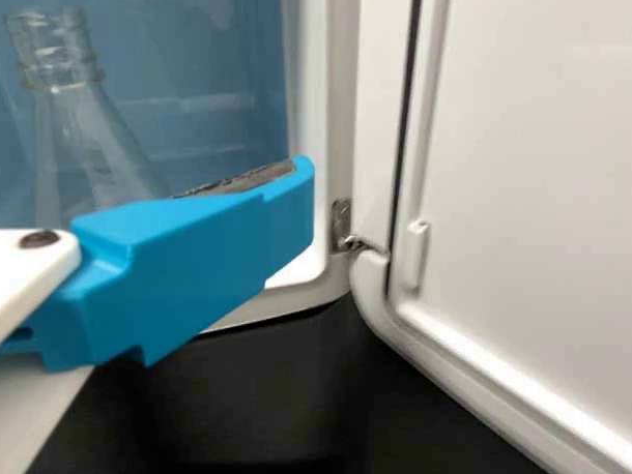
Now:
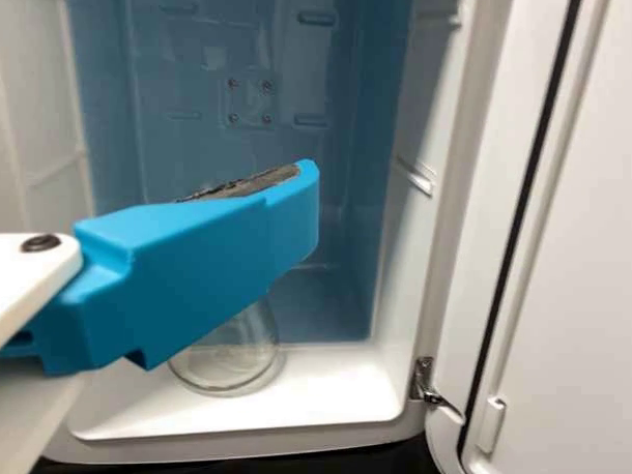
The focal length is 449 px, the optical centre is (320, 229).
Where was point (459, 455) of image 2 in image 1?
[386, 299]
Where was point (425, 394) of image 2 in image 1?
[345, 242]
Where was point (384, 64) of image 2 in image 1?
out of view
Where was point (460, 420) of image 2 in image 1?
[383, 259]
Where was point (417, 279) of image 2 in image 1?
[320, 105]
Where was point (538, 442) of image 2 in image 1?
[465, 259]
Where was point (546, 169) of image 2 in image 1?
out of view
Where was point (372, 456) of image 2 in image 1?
[298, 321]
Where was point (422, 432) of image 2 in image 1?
[348, 288]
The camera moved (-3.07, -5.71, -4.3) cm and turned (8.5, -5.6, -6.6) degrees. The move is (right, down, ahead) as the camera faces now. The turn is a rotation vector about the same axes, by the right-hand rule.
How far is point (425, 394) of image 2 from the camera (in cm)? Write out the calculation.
In image 1: (345, 242)
Lens distortion: small
With the camera's turn undone = (345, 242) rotated by (-8.5, 5.6, 6.6) degrees = (385, 315)
Parallax in y = 315 − 394 = -79 px
Pixels from centre = 315 − 229 = 86 px
Depth = (focal length × move down − pixels from centre × move ahead) / parallax = (449 × (-5.71) − 86 × (-4.3)) / (-79) = (-2563.79 − (-369.8)) / (-79) = -2193.99 / (-79) = 27.8 cm
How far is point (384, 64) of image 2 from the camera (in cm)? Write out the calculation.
In image 1: out of view, so can't triangulate
Depth by eye ≈ 33.1 cm
